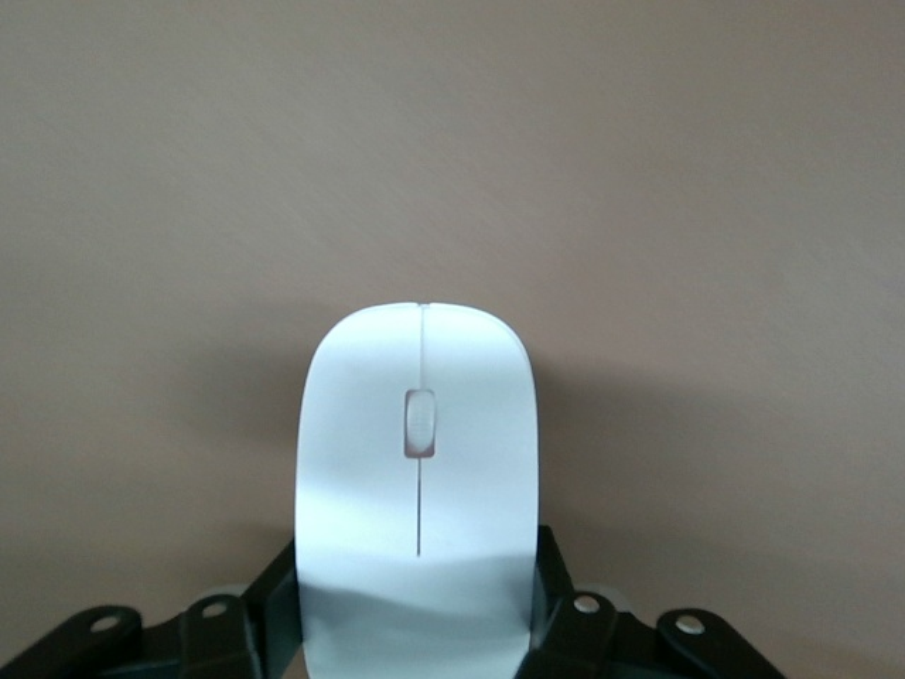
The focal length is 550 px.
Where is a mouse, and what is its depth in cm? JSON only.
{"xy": [416, 473], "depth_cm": 12.6}
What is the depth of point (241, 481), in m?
0.188
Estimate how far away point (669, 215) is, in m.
0.187
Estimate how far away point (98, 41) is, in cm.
16.9
